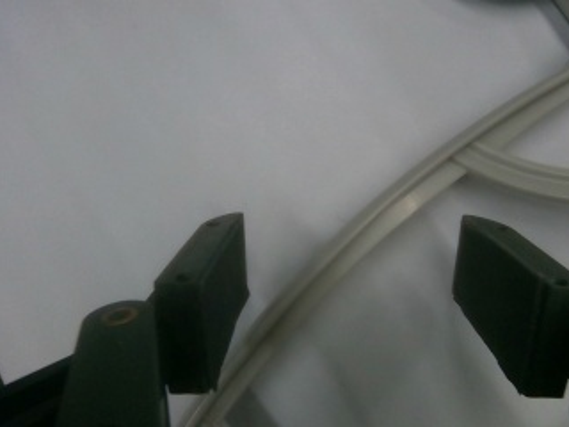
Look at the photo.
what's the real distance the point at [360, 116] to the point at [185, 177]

5.8 cm.

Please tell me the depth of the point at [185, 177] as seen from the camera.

12.5 cm.

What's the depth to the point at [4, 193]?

13.4 cm.

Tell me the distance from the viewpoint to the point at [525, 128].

10.6 cm.

